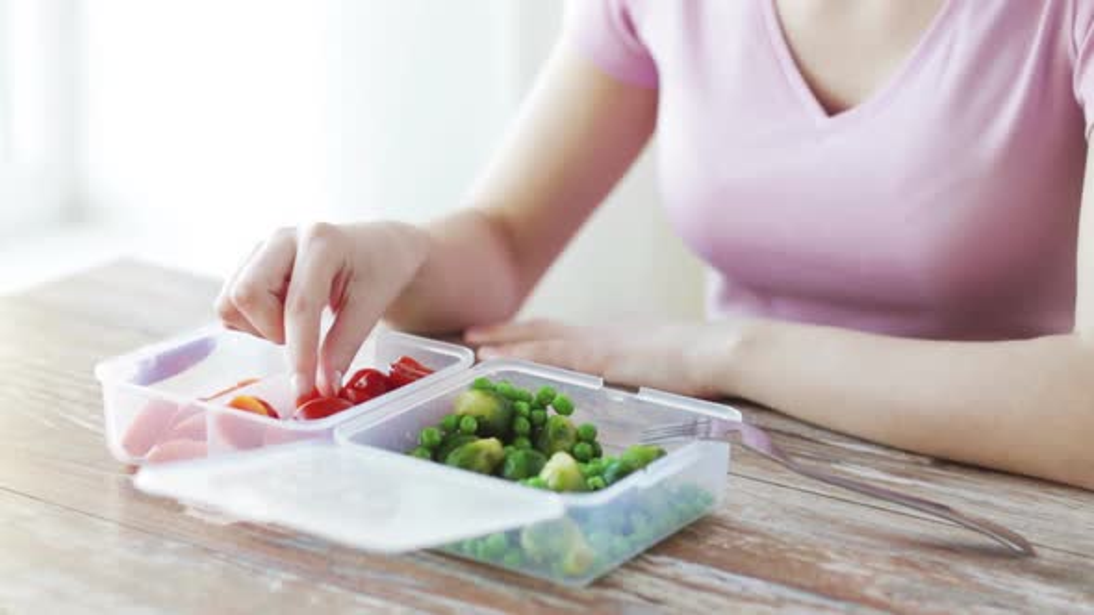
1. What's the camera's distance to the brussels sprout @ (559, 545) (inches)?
The camera is 32.9 in from the brussels sprout @ (559, 545).
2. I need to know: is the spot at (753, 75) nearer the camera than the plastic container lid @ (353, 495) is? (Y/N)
N
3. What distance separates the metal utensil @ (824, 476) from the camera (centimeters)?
I'd estimate 91.8 cm.
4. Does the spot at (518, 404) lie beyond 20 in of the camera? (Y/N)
Y
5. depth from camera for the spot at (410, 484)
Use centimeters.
That's 83.2 cm.
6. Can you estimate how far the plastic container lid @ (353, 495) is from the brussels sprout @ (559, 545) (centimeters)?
About 8.0 cm.
